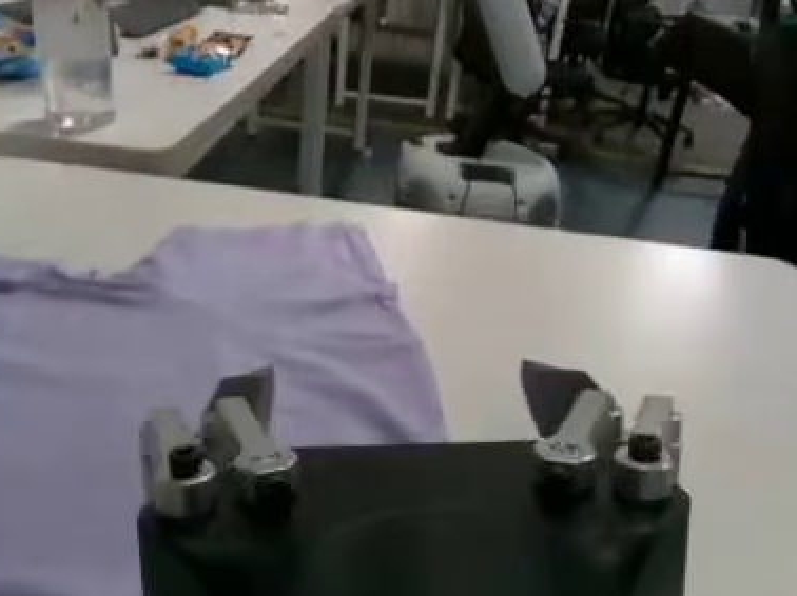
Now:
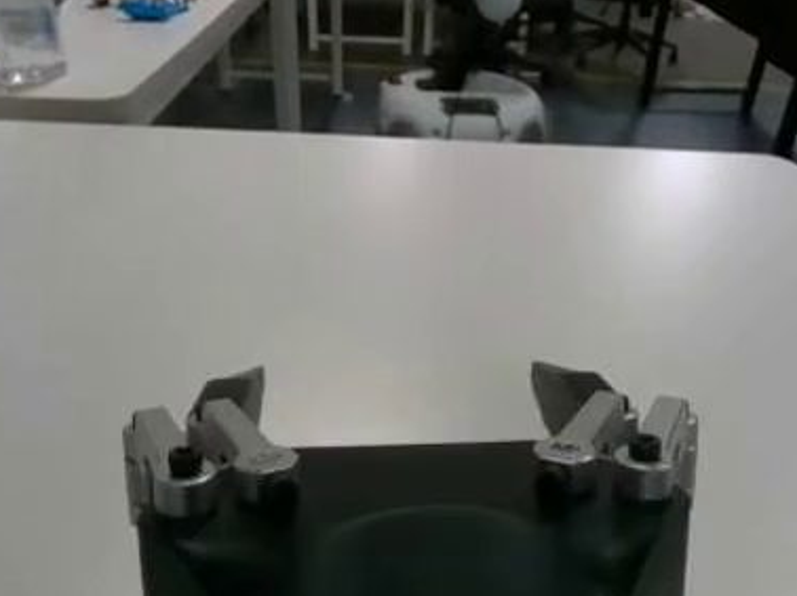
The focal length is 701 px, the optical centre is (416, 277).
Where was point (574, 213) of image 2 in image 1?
[584, 301]
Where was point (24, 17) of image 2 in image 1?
[82, 66]
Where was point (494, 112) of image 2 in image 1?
[510, 182]
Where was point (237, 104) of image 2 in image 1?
[261, 148]
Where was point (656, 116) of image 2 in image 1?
[668, 198]
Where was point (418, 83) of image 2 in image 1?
[439, 146]
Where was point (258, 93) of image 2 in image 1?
[282, 140]
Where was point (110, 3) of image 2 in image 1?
[158, 55]
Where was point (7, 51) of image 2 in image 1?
[63, 96]
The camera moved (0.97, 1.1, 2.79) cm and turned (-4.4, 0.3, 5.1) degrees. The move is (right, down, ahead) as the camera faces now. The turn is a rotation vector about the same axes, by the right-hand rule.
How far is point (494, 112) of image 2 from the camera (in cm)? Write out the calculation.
In image 1: (510, 182)
Lens distortion: small
With the camera's turn undone = (510, 182) rotated by (4.4, -0.3, -5.1) degrees = (496, 119)
Parallax in y = 119 − 112 = 7 px, too small to triangulate
Depth by eye ≈ 222.2 cm
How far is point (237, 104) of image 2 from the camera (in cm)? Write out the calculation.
In image 1: (261, 148)
Lens distortion: small
With the camera's turn undone = (261, 148) rotated by (4.4, -0.3, -5.1) degrees = (241, 106)
Parallax in x = 241 − 237 = 4 px, too small to triangulate
Depth by eye ≈ 301.2 cm
